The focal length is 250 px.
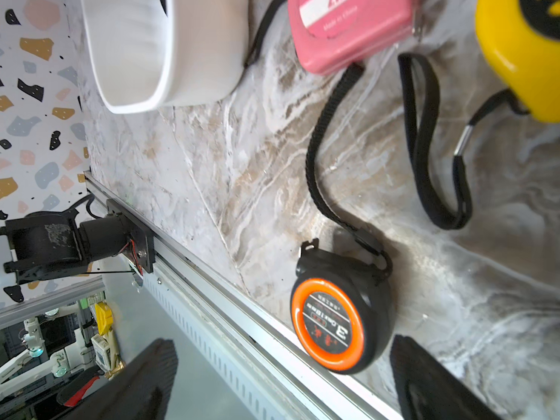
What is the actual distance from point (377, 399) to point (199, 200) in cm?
22.5

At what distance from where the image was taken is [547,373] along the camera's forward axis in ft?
0.343

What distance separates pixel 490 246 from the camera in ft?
0.359

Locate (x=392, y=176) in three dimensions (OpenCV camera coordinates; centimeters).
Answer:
(6.0, -1.7, 13.3)

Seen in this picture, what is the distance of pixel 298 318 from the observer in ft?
0.484

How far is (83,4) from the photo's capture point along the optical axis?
0.221 meters

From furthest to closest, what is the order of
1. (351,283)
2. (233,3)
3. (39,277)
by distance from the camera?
(39,277) → (233,3) → (351,283)

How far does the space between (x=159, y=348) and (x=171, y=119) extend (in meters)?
0.258

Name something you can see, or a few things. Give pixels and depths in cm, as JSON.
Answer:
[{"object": "metal rail", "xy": [241, 334], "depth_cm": 27.1}]

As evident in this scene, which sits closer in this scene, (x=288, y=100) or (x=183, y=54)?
(x=183, y=54)

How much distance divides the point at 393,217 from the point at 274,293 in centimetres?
12.2

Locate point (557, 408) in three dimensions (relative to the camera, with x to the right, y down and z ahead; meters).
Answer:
(0.115, 0.077, 0.104)

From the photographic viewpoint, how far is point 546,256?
9.8cm

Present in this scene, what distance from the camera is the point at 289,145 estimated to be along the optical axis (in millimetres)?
177

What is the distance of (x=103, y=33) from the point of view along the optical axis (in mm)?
233

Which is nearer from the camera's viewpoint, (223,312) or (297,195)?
(297,195)

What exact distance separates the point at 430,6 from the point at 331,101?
0.056 metres

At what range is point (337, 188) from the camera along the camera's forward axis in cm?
15.7
